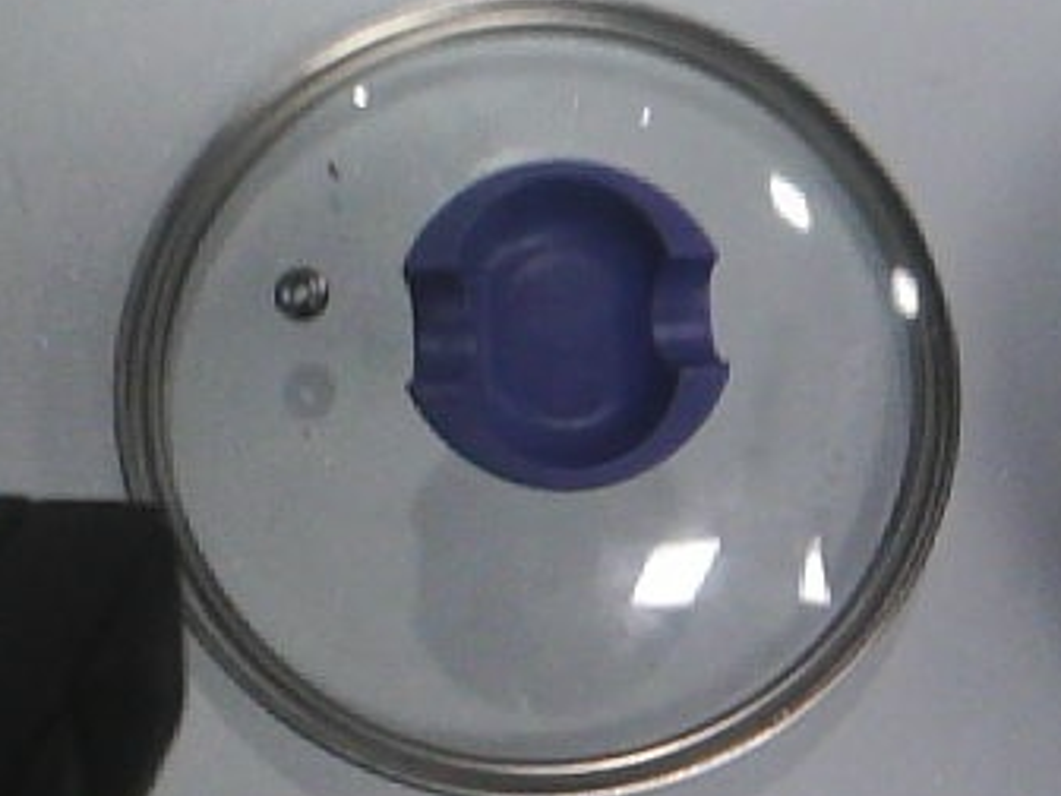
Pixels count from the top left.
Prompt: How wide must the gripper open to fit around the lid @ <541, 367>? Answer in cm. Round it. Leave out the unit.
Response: 17

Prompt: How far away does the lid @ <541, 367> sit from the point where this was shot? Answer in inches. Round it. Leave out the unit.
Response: 11

